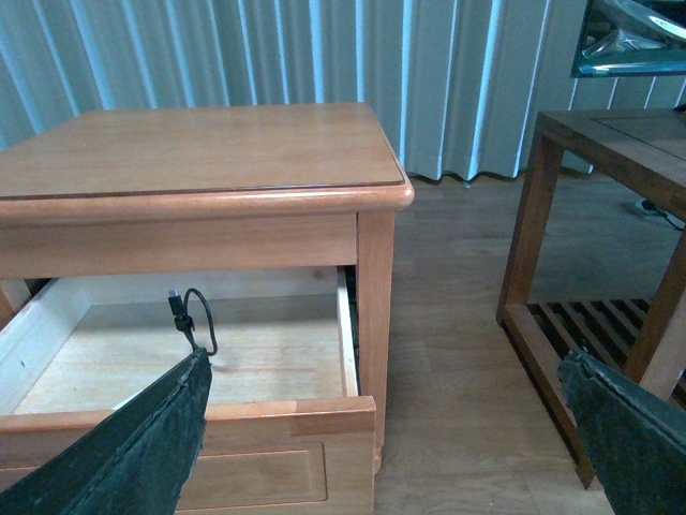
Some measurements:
From the hand camera, give the drawer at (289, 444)'s vertical offset from the gripper centerline.
19.8 cm down
How far should the end effector advance along its axis to be level with the drawer?
12.5 cm
Tell me the sideways offset of the drawer relative to the end effector.
4.8 cm left
